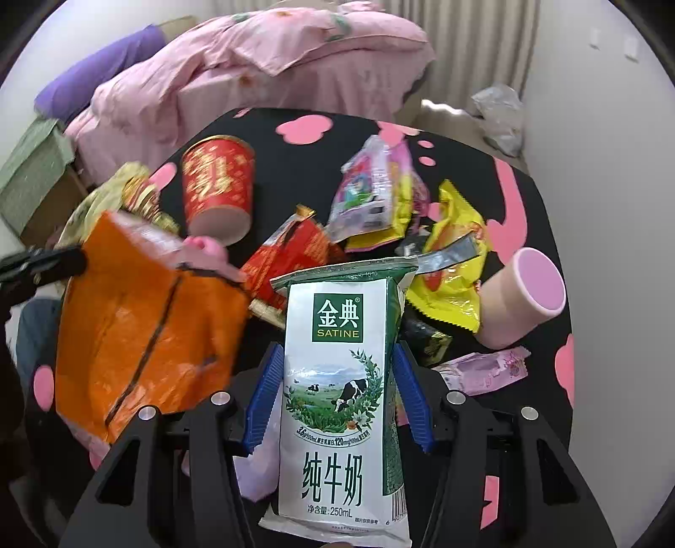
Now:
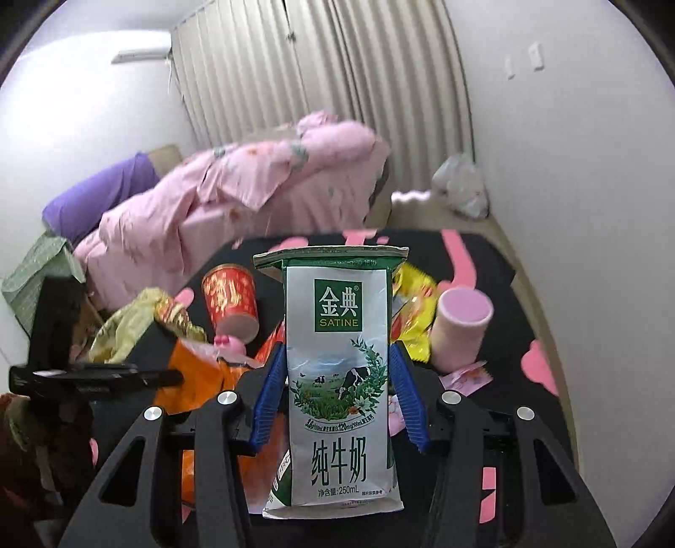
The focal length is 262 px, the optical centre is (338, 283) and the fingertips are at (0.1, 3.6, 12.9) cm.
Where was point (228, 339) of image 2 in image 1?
[204, 243]
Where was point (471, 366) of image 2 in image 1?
[515, 351]
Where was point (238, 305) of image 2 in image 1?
[226, 192]
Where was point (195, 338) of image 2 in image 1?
[161, 231]
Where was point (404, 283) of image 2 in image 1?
[453, 214]
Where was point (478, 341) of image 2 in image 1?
[533, 326]
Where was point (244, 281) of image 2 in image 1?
[240, 159]
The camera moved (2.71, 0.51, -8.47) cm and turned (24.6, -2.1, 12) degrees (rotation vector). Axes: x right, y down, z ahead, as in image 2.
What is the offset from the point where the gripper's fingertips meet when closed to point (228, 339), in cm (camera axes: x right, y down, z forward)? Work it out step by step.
Match in image 1: (204, 243)
Lens distortion: too large to triangulate
Estimated depth ≈ 24.6 cm
Right of the camera ≈ -11.2 cm
Down from the camera ≈ 5.7 cm
From the fingertips = (right, down, depth) - fingertips = (-11.2, 5.7, 24.6) - (0.1, 3.6, 12.9) = (-11.3, 2.1, 11.7) cm
Between the fingers? no
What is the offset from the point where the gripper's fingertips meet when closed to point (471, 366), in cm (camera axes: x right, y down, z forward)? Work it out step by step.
Match in image 1: (515, 351)
Lens distortion: too large to triangulate
Estimated depth ≈ 20.9 cm
Right of the camera ≈ 12.2 cm
Down from the camera ≈ 7.6 cm
From the fingertips = (right, down, depth) - fingertips = (12.2, 7.6, 20.9) - (0.1, 3.6, 12.9) = (12.1, 4.0, 8.0) cm
Between the fingers? no
